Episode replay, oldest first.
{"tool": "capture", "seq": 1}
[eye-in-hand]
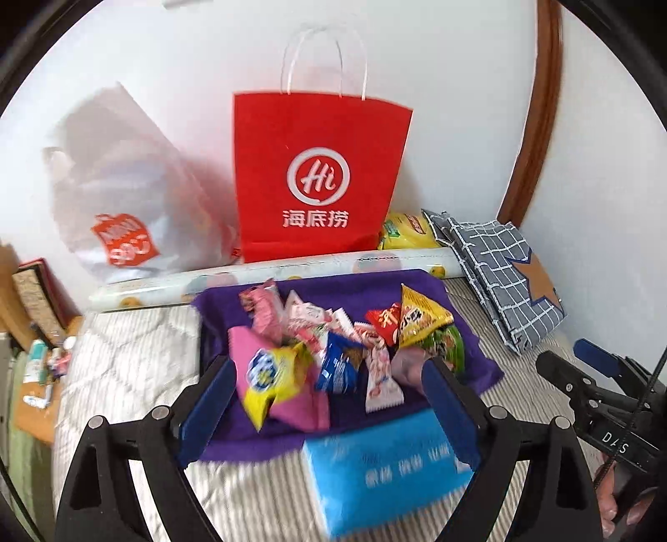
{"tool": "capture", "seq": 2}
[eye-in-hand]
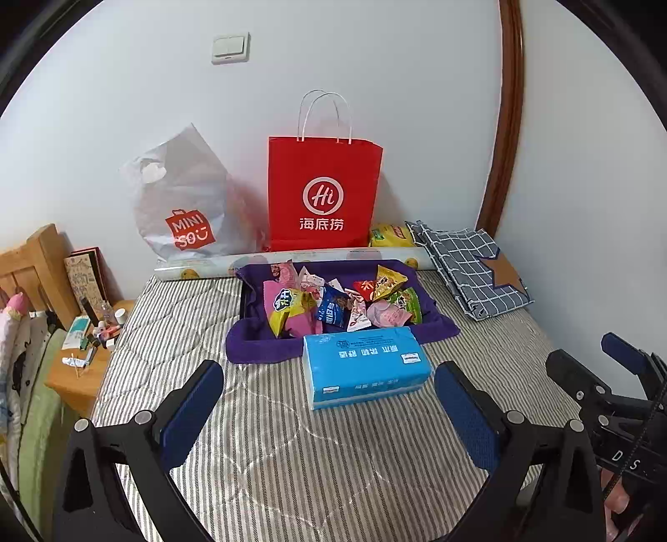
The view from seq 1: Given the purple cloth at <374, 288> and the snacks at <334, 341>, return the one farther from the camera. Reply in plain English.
Probably the purple cloth.
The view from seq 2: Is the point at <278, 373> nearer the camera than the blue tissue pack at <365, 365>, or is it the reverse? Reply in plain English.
Should be the blue tissue pack at <365, 365>.
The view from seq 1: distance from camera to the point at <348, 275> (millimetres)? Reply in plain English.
Approximately 364mm.
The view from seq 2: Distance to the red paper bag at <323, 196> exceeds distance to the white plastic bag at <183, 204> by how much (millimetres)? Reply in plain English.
101mm.
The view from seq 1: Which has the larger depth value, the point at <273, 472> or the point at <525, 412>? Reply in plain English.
The point at <525, 412> is the farther one.
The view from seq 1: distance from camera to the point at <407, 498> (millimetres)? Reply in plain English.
Roughly 142mm from the viewpoint.
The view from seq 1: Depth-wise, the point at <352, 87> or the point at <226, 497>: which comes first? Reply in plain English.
The point at <226, 497> is the nearer one.
